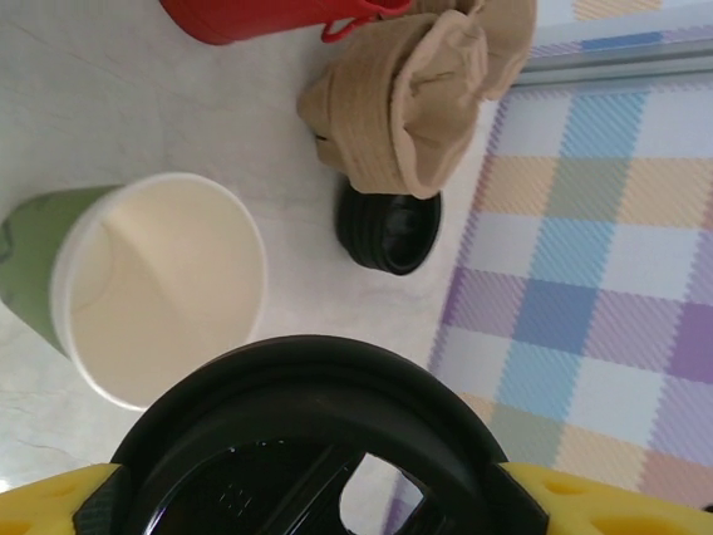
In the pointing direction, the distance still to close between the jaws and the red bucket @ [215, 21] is twenty-four centimetres.
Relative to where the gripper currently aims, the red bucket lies five centimetres left and nine centimetres up.
